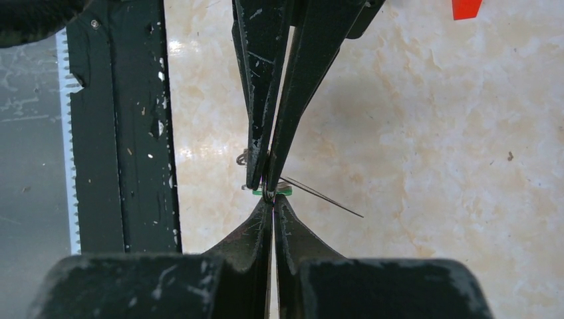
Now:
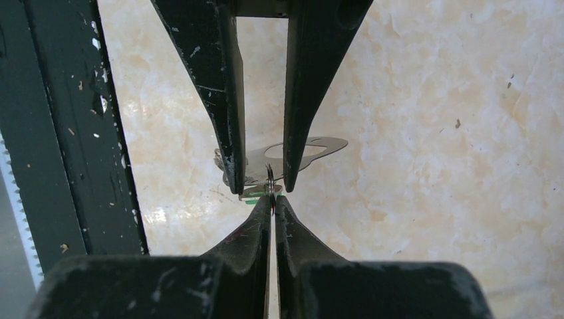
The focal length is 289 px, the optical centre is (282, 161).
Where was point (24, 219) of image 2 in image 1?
[77, 232]
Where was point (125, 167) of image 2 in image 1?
[172, 187]
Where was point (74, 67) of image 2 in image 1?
[140, 96]
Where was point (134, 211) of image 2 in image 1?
[175, 231]
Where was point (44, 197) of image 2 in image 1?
[97, 211]
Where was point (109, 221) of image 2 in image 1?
[151, 239]
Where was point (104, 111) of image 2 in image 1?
[160, 134]
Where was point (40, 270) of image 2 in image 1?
hidden
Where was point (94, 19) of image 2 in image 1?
[162, 56]
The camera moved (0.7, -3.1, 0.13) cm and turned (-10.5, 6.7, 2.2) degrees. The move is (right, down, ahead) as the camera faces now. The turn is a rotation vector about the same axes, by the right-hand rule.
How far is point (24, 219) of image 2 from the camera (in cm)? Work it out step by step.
In image 1: (77, 232)
Lens distortion: small
Without the rotation = (77, 232) rotated by (10.5, -6.7, -2.2) degrees = (31, 191)
Shift in y = 191 - 219 = -28 px
Pixels from centre = 191 - 161 = 30 px
Depth = (focal length * move down - pixels from centre * move ahead) / shift = (289 * (-3.1) - 30 * 0.13) / (-28) = (-895.9 - 3.9) / (-28) = -899.8 / (-28) = 32.1 cm
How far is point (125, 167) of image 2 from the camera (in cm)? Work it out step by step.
In image 1: (172, 187)
Lens distortion: small
Without the rotation = (172, 187) rotated by (10.5, -6.7, -2.2) degrees = (132, 139)
Shift in y = 139 - 167 = -28 px
Pixels from centre = 139 - 161 = -22 px
Depth = (focal length * move down - pixels from centre * move ahead) / shift = (289 * (-3.1) - (-22) * 0.13) / (-28) = (-895.9 - (-2.86)) / (-28) = -893.04 / (-28) = 31.9 cm
